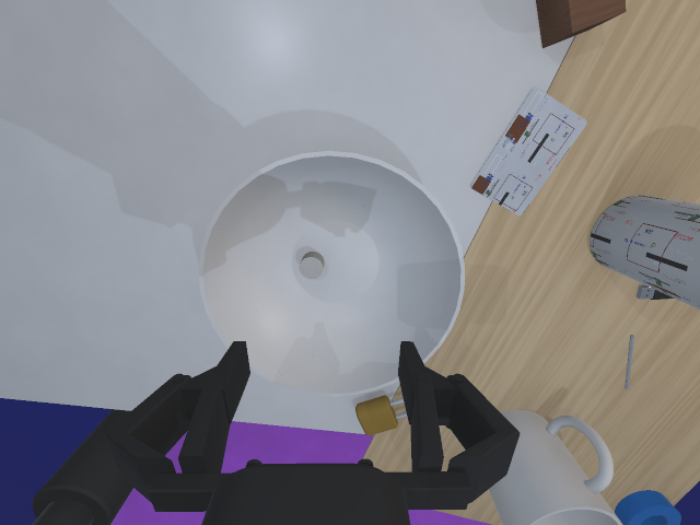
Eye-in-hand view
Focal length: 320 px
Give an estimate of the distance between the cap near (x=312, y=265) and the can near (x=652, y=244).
About 249 millimetres
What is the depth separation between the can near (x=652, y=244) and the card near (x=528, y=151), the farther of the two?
About 36 millimetres
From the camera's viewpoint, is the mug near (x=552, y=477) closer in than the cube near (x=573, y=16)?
No
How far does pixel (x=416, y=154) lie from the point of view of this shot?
About 262 millimetres
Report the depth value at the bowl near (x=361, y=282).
About 295 millimetres
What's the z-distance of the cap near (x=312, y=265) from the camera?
About 272 millimetres
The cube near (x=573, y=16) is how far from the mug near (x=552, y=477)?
About 354 millimetres
